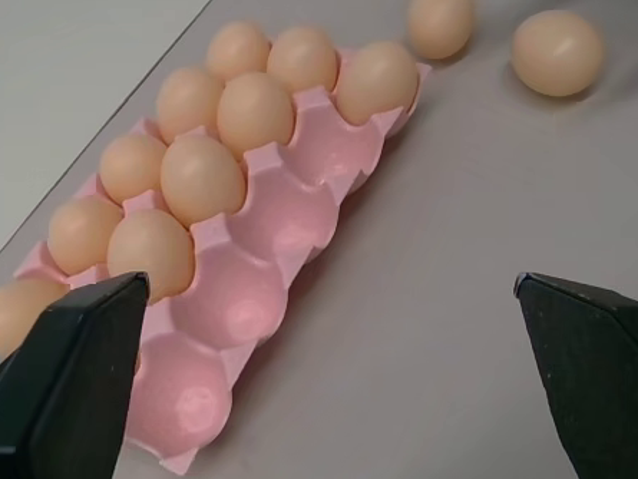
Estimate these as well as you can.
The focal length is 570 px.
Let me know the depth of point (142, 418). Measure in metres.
0.212 m.
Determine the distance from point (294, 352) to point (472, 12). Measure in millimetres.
206 mm.
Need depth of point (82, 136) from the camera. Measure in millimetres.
356 mm.
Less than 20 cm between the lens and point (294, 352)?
No.
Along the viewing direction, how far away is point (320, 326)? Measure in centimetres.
24.2 cm.
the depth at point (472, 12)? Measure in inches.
12.3 in.
